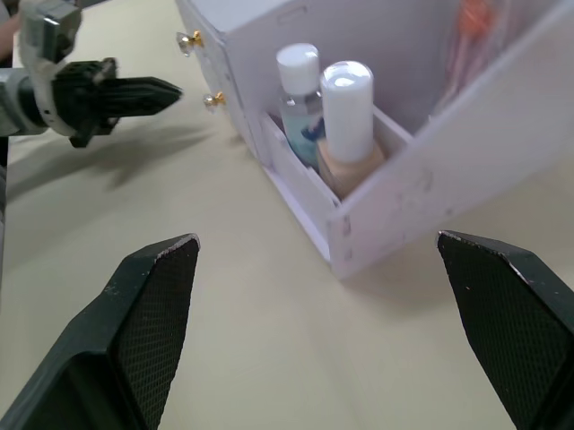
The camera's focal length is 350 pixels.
What's the range from the camera to the point at (x=472, y=243) (centimeters)? Just the number.
Answer: 8.5
What's the camera depth reading for the point at (x=138, y=368) (centimeters)? Just the number.
Answer: 6.2
How far into the scene is the point at (x=376, y=182), counting from the camera (centimeters)? Just the number.
Answer: 17.3
Quick one: depth of the point at (x=515, y=339) (centimeters)? Just the number.
Answer: 6.9
Compute the norm of the vector from the point at (x=515, y=339) to the point at (x=138, y=368). In centimeters, please. Just the number.
Answer: 7.2
For the log: distance between the point at (x=472, y=243) and the point at (x=394, y=173) (centimeters)? Just the number.
Answer: 9.2
By what amount is the point at (x=72, y=98) deeper than the point at (x=167, y=279) (centimeters)? Just the number.
Answer: 22.9
Tell me the distance between the camera and the point at (x=394, y=173). In centimeters, please. Just the number.
Answer: 17.3
